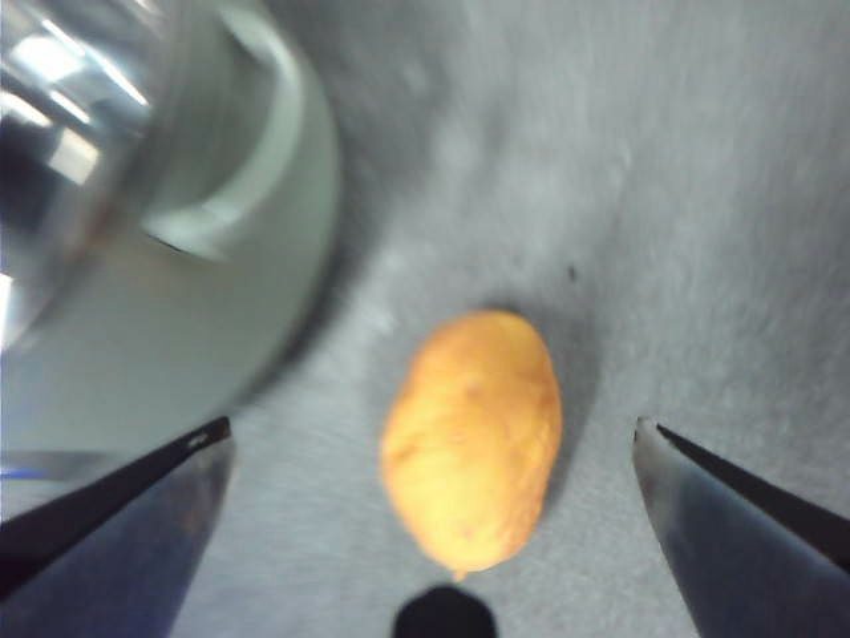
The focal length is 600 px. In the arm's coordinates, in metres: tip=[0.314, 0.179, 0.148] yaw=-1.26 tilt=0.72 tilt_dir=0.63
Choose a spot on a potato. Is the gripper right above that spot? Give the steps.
Potato: at (470, 437)
Going straight down, the gripper lands at: (487, 455)
Gap right in the image ≈ -0.005 m
Gap up in the image ≈ 0.006 m
Image right, in the arm's axes = (cos(yaw), sin(yaw)) = (cos(-1.26), sin(-1.26)) = (0.306, -0.952)
Image up, in the arm's axes = (-sin(yaw), cos(yaw)) = (0.952, 0.306)
Move = gap right × image right + gap up × image up = -0.005 × (0.306, -0.952) + 0.006 × (0.952, 0.306) = (0.004, 0.007) m
New position = tip + move = (0.314, 0.179) + (0.004, 0.007) = (0.318, 0.186) m
Length of the move = √(0.004² + 0.007²) = 0.008 m
Lined up (within 0.02 m)? 0.008 < 0.02, so yes
